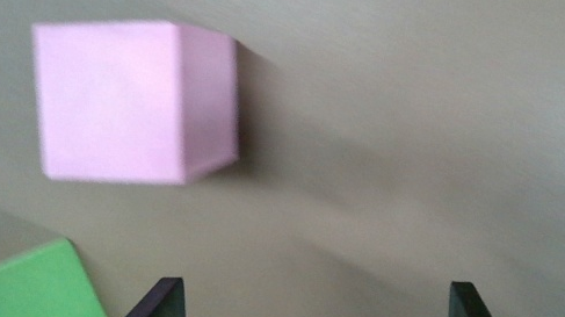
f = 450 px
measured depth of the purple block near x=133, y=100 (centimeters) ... 17.1
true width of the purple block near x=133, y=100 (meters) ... 0.085
